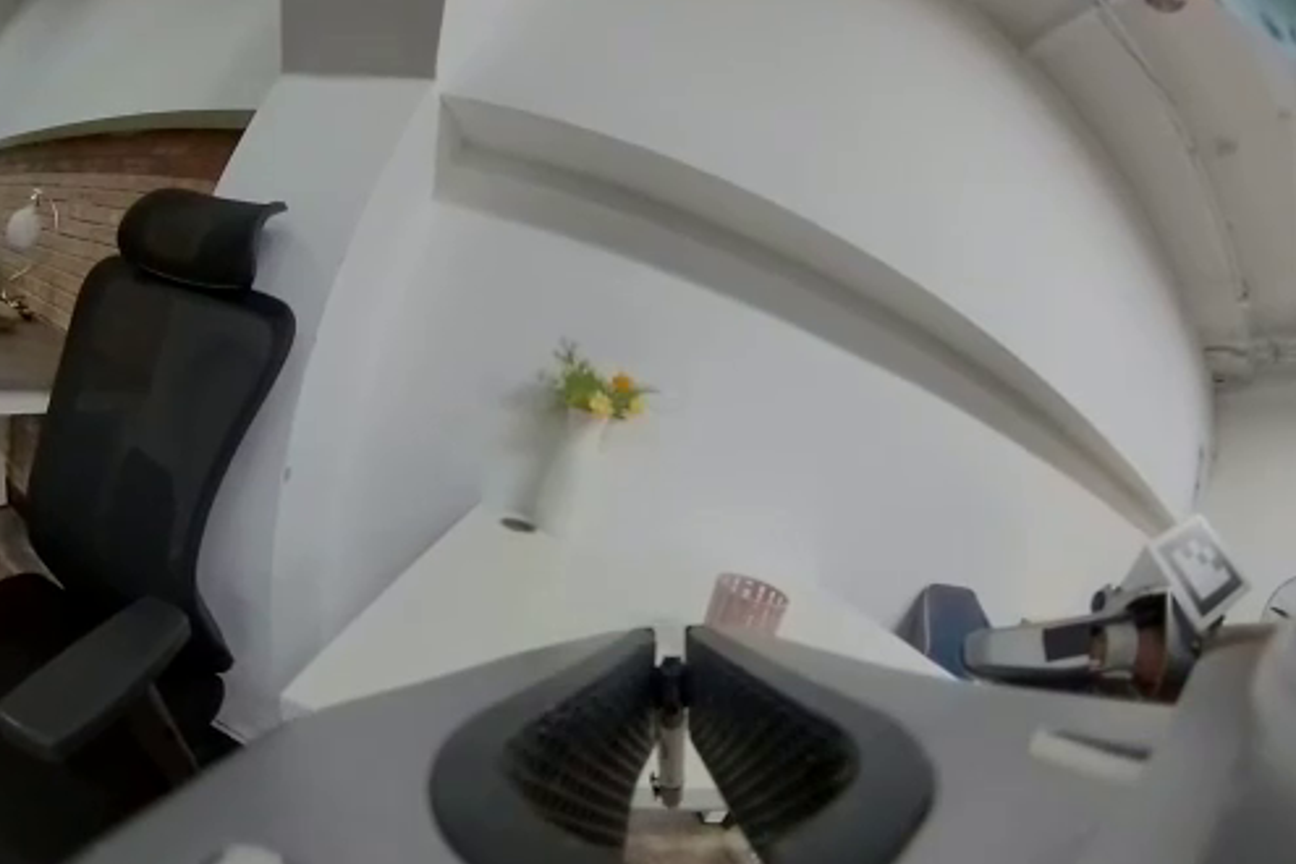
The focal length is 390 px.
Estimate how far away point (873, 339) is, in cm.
89.2
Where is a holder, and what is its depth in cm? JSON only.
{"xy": [747, 606], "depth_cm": 37.7}
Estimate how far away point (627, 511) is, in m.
0.810
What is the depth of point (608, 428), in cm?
79.3
